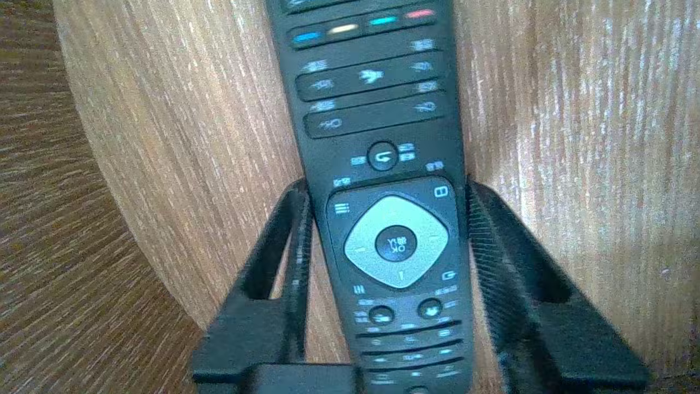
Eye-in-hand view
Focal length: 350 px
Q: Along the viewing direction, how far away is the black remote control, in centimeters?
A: Roughly 9.6 centimeters.
